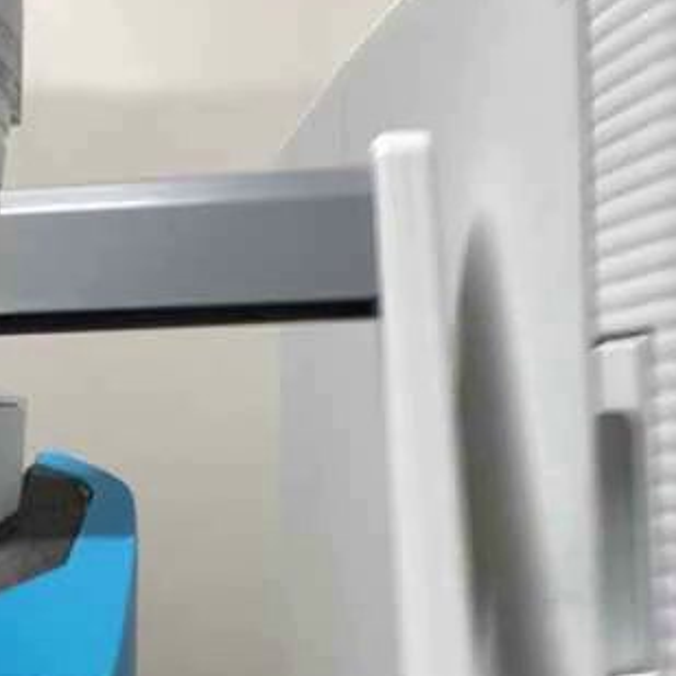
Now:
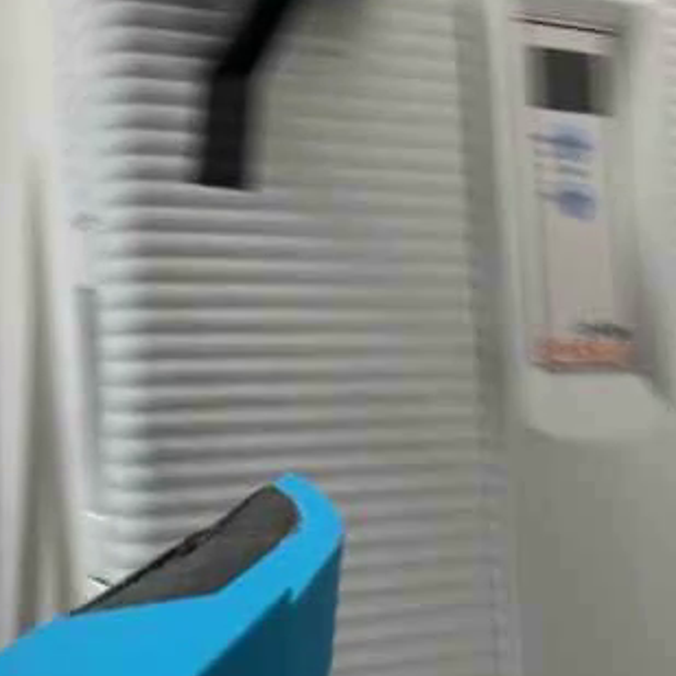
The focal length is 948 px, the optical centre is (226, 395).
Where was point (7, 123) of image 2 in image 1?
[475, 205]
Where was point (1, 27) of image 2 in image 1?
[466, 96]
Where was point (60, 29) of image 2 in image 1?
[623, 113]
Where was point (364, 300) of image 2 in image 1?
out of view
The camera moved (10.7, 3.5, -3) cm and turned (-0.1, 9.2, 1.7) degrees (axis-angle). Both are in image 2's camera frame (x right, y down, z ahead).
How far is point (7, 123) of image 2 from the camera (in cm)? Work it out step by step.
In image 1: (475, 205)
Lens distortion: small
With the camera's turn undone = (475, 205) rotated by (0.1, -9.2, -1.7) degrees = (312, 204)
Shift in x = 312 − 7 = 305 px
Pixels from centre = 312 − 226 = 86 px
Depth = (focal length × move right − pixels from centre × move ahead) / shift = (948 × 10.7 − 86 × (-3)) / 305 = (10143.6 − (-258)) / 305 = 10401.6 / 305 = 34.1 cm
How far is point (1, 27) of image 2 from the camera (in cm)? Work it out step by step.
In image 1: (466, 96)
Lens distortion: small
With the camera's turn undone = (466, 96) rotated by (0.1, -9.2, -1.7) degrees = (300, 97)
Shift in x = 300 − 1 = 299 px
Pixels from centre = 300 − 226 = 74 px
Depth = (focal length × move right − pixels from centre × move ahead) / shift = (948 × 10.7 − 74 × (-3)) / 299 = (10143.6 − (-222)) / 299 = 10365.6 / 299 = 34.7 cm
